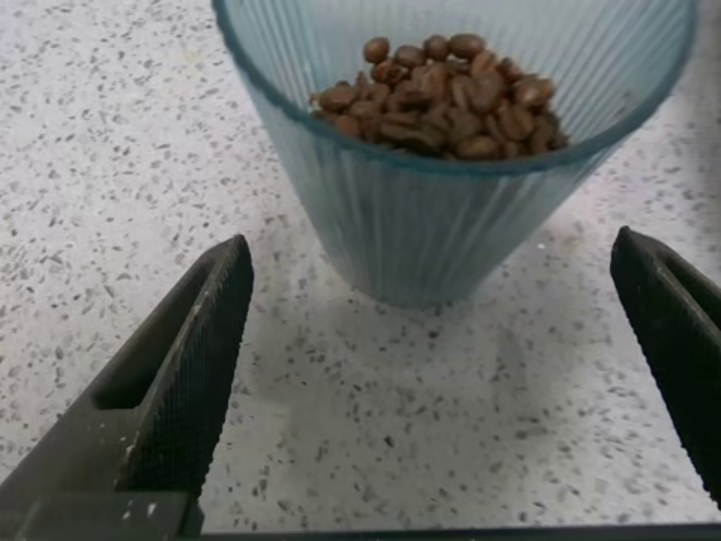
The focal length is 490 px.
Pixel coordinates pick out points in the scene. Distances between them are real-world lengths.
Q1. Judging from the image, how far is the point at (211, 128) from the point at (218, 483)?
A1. 0.133 meters

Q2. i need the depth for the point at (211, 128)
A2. 0.201 meters

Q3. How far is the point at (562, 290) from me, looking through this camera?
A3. 0.173 meters

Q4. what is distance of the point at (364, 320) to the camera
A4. 0.172 meters

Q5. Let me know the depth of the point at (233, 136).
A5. 0.199 meters

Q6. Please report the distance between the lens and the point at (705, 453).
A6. 0.084 meters

